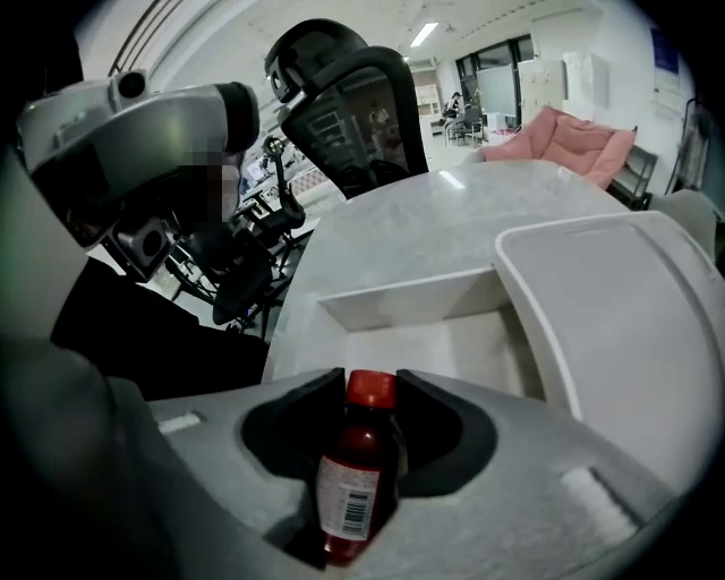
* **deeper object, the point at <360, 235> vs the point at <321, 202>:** the point at <321, 202>
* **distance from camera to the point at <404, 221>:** 29.4cm
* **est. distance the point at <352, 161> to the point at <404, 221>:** 41.2cm
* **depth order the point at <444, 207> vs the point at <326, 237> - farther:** the point at <326, 237>
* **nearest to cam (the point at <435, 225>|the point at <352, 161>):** the point at <435, 225>
